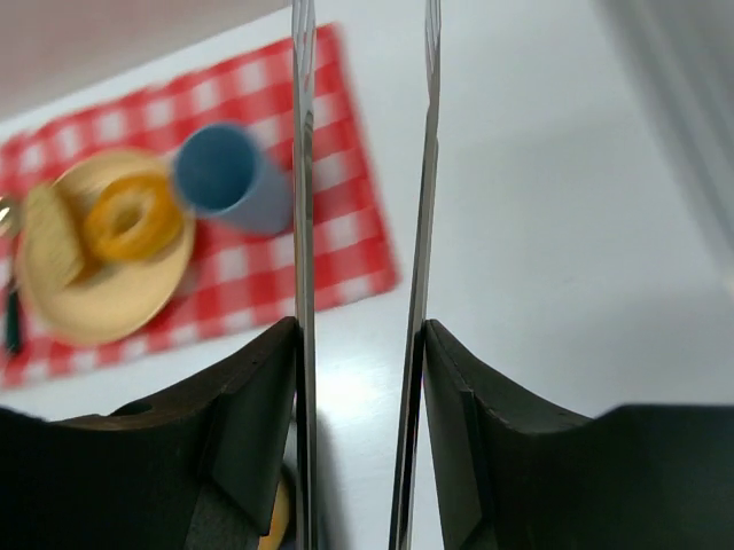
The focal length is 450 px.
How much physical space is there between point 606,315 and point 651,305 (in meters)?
0.037

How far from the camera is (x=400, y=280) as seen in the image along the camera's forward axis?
0.406 meters

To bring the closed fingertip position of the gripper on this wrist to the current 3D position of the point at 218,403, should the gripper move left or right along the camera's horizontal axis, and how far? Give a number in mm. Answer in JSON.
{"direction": "left", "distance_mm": 22}

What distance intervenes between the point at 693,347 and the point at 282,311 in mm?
340

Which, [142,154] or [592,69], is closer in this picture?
[592,69]

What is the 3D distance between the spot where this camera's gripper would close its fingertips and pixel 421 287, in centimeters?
25.1

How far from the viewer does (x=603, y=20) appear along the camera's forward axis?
0.418 metres

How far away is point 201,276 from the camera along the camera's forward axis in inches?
17.19

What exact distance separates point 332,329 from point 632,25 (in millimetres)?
397

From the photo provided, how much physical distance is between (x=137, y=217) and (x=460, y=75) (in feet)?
1.132

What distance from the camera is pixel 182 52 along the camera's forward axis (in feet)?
1.673

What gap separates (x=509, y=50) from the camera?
42.8 cm

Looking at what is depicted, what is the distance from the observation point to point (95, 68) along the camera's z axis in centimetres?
50.6

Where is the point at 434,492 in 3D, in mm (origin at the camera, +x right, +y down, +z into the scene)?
(46, 180, 366)

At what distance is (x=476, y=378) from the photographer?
0.093 meters

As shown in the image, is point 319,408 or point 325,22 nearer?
point 319,408

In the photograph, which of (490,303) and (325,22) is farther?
(325,22)

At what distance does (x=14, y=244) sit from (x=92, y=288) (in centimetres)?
12.8

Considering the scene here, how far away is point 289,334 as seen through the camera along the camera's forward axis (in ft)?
0.436

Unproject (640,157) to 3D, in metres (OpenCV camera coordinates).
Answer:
(0.228, -0.099, 0.386)

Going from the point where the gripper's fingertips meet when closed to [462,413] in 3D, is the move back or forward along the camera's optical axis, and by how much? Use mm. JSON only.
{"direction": "back", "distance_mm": 71}

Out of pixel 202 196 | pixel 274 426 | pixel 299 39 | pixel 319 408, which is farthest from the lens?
pixel 299 39

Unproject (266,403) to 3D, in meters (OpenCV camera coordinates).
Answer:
(-0.026, 0.032, 0.107)

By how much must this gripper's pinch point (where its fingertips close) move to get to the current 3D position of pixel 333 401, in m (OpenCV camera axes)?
(-0.033, 0.096, 0.248)

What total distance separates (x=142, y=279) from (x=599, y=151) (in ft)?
1.479

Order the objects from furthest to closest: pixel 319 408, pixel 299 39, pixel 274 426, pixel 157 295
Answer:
pixel 299 39 > pixel 157 295 > pixel 319 408 > pixel 274 426

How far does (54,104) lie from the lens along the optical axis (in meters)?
0.530
